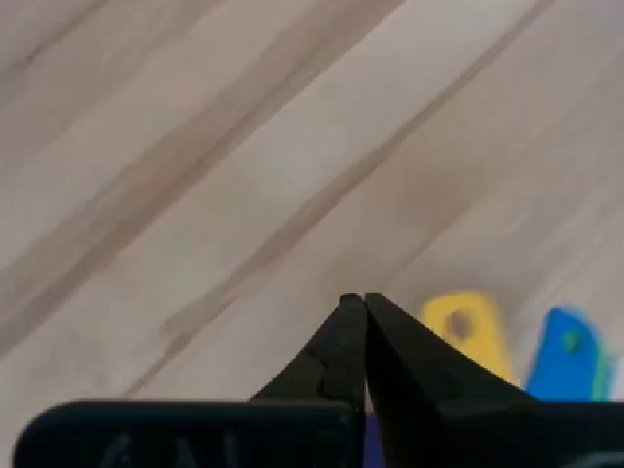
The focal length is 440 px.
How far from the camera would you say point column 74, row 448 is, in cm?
3.6 centimeters

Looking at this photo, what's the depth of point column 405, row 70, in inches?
8.0 inches

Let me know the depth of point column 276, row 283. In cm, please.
19.6 centimeters

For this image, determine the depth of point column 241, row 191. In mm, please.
188 millimeters

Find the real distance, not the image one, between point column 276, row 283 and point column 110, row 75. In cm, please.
10.8 centimeters

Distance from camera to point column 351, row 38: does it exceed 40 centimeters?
no

